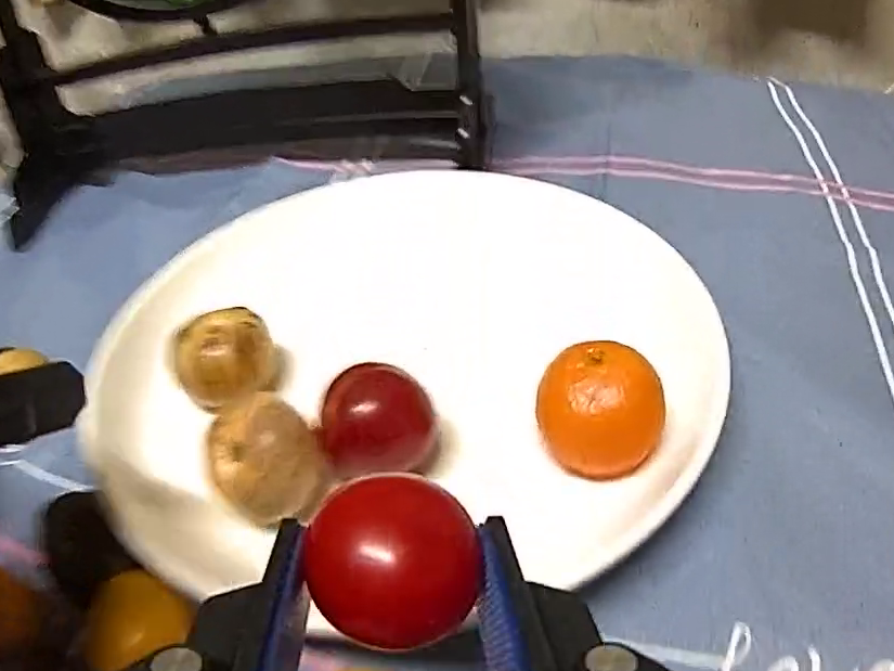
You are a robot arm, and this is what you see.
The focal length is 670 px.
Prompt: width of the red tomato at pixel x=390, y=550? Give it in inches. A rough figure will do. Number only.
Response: 1

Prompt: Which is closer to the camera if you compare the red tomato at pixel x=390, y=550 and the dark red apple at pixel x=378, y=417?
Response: red tomato

